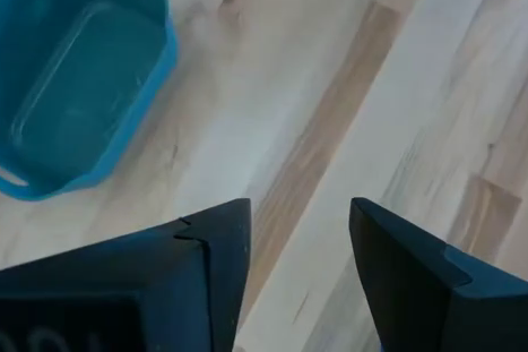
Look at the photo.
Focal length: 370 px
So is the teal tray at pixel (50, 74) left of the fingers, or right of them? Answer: left
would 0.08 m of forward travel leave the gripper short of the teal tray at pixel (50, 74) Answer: yep
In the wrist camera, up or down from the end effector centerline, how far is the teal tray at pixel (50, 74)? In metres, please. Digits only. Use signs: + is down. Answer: -0.017
